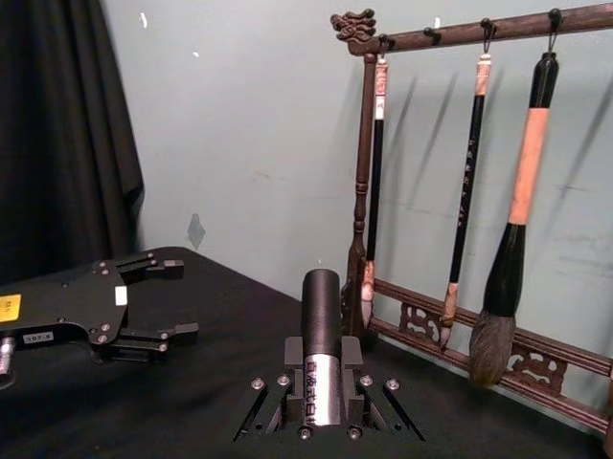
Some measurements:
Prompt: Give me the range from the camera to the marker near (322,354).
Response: About 0.151 m

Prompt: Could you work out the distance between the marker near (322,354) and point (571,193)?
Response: About 0.277 m

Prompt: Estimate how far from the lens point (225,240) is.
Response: About 0.693 m

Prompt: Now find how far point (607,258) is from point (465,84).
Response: About 0.191 m

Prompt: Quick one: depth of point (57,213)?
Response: About 0.875 m

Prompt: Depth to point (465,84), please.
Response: About 0.349 m

